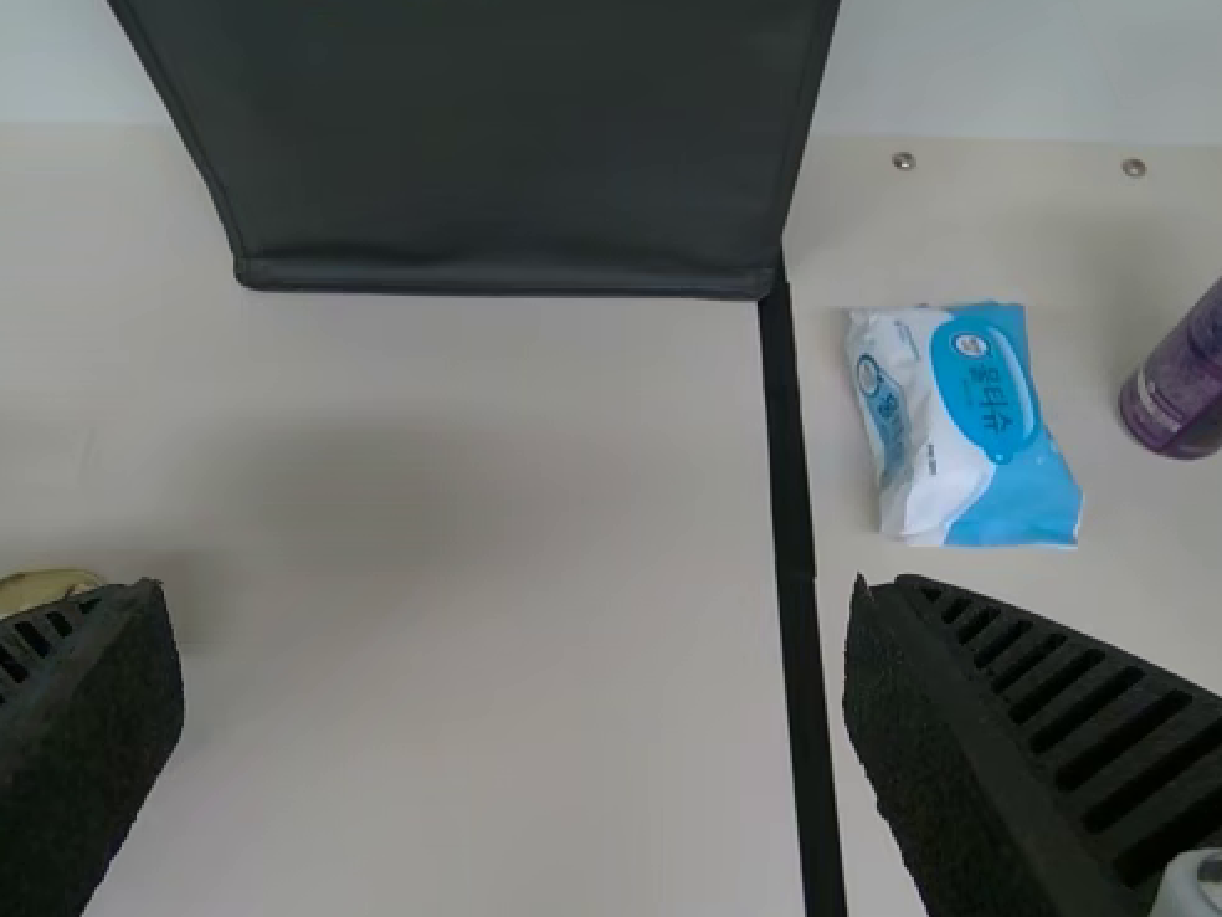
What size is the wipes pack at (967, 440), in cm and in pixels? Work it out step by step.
Physical span ~ 11.9 cm
Edge pixels: (941, 309), (988, 545)
Span in pixels = sqrt((988 - 941)**2 + (545 - 309)**2) = 241 px
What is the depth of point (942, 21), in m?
0.531
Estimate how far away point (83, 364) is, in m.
0.518
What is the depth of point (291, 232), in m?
0.512
